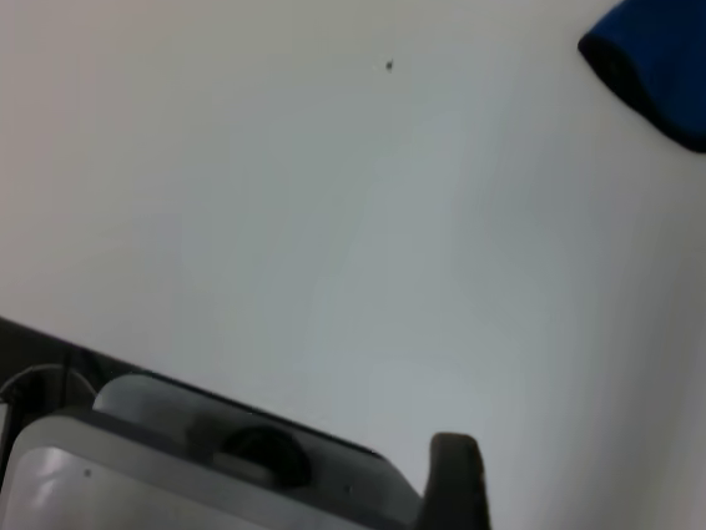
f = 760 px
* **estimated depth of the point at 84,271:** 51.7cm
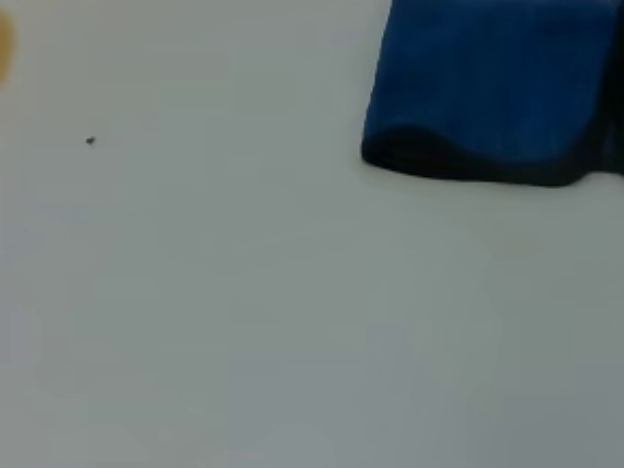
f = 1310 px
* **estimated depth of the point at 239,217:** 57.8cm
